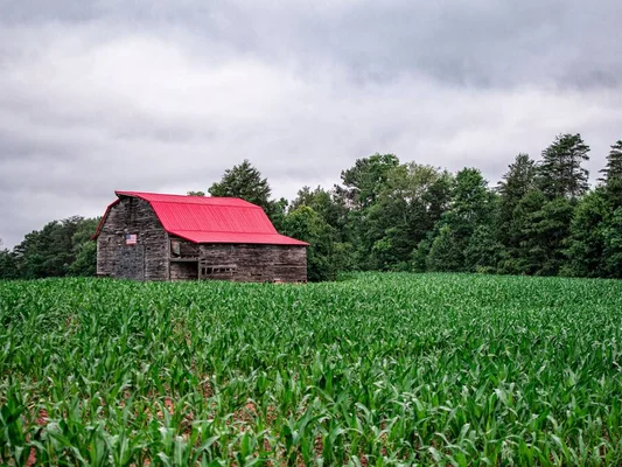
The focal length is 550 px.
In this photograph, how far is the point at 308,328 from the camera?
1102 cm

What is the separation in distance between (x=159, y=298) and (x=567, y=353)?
33.5ft

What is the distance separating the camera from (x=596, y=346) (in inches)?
403

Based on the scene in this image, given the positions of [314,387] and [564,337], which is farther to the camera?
[564,337]

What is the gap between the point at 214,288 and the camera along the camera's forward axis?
1972cm

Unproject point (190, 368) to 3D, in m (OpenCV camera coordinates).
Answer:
(-1.83, 2.05, 8.37)

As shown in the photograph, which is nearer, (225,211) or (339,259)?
(225,211)

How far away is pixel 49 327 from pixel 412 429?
850cm

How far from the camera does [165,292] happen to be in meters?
16.8

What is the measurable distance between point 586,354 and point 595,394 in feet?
9.00

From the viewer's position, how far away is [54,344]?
8.44m

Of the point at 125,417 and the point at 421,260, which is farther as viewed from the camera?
the point at 421,260

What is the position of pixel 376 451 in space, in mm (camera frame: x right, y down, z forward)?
(594, 1981, 5007)

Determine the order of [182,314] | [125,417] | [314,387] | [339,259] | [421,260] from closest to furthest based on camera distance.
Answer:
1. [125,417]
2. [314,387]
3. [182,314]
4. [339,259]
5. [421,260]

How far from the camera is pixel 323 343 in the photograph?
9657 mm

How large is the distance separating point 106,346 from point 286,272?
80.7 feet

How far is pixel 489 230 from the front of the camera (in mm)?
54815

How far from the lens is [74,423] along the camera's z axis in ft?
15.2

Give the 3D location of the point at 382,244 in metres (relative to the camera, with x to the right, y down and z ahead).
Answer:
(8.34, 1.30, 64.48)

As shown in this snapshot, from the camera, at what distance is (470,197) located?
61096 mm

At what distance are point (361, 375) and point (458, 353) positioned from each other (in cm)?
302

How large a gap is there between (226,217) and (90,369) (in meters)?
26.8

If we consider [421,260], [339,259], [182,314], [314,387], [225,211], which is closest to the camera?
[314,387]
